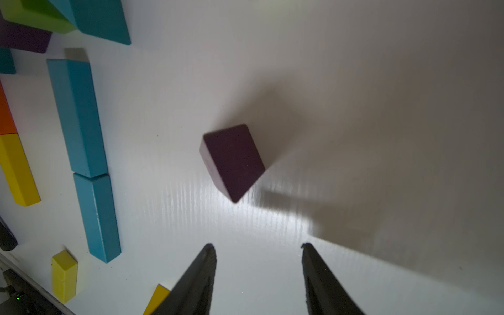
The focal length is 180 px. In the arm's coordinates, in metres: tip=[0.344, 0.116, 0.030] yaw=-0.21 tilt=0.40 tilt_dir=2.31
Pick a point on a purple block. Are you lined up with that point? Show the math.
Purple block: at (228, 150)
Going straight down, the gripper lands at: (268, 227)
Offset right in the picture ~ -0.013 m
Offset up in the picture ~ 0.053 m
Picture right, in the arm's axes = (cos(yaw), sin(yaw)) = (cos(-0.21), sin(-0.21)) = (0.978, -0.208)
Picture up, in the arm's axes = (-sin(yaw), cos(yaw)) = (0.208, 0.978)
Move = offset right * picture right + offset up * picture up = -0.013 * (0.978, -0.208) + 0.053 * (0.208, 0.978) = (-0.002, 0.055) m
Goal = tip + move = (0.344, 0.116) + (-0.002, 0.055) = (0.342, 0.171) m
Distance to move = sqrt((-0.002)**2 + 0.055**2) = 0.055 m
Lined up (within 0.02 m)? 0.055 >= 0.02, so no
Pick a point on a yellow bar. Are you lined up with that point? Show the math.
Yellow bar: at (63, 261)
Going straight down, the gripper lands at: (268, 227)
Offset right in the picture ~ -0.276 m
Offset up in the picture ~ -0.112 m
Picture right, in the arm's axes = (cos(yaw), sin(yaw)) = (cos(-0.21), sin(-0.21)) = (0.978, -0.208)
Picture up, in the arm's axes = (-sin(yaw), cos(yaw)) = (0.208, 0.978)
Move = offset right * picture right + offset up * picture up = -0.276 * (0.978, -0.208) + (-0.112) * (0.208, 0.978) = (-0.293, -0.052) m
Goal = tip + move = (0.344, 0.116) + (-0.293, -0.052) = (0.051, 0.064) m
Distance to move = sqrt((-0.293)**2 + (-0.052)**2) = 0.298 m
Lined up (within 0.02 m)? 0.298 >= 0.02, so no
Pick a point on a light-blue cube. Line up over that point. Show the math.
Light-blue cube: at (93, 188)
Going straight down, the gripper lands at: (268, 227)
Offset right in the picture ~ -0.158 m
Offset up in the picture ~ 0.007 m
Picture right, in the arm's axes = (cos(yaw), sin(yaw)) = (cos(-0.21), sin(-0.21)) = (0.978, -0.208)
Picture up, in the arm's axes = (-sin(yaw), cos(yaw)) = (0.208, 0.978)
Move = offset right * picture right + offset up * picture up = -0.158 * (0.978, -0.208) + 0.007 * (0.208, 0.978) = (-0.153, 0.040) m
Goal = tip + move = (0.344, 0.116) + (-0.153, 0.040) = (0.191, 0.156) m
Distance to move = sqrt((-0.153)**2 + 0.040**2) = 0.158 m
Lined up before the move (within 0.02 m)? 0.158 >= 0.02, so no
